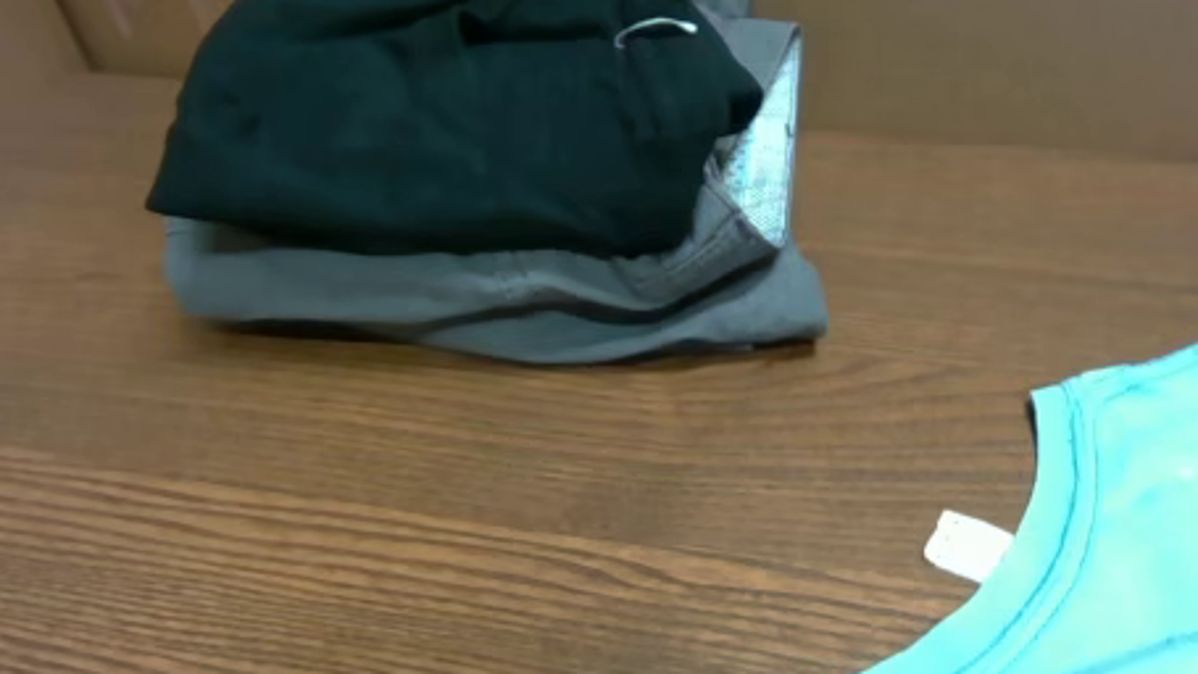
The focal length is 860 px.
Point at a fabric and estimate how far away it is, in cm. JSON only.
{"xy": [417, 111], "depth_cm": 32.5}
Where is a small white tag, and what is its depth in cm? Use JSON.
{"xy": [967, 543], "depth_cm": 28.2}
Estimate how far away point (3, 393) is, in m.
0.336
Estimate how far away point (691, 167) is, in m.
0.305
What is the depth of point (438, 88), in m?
0.333
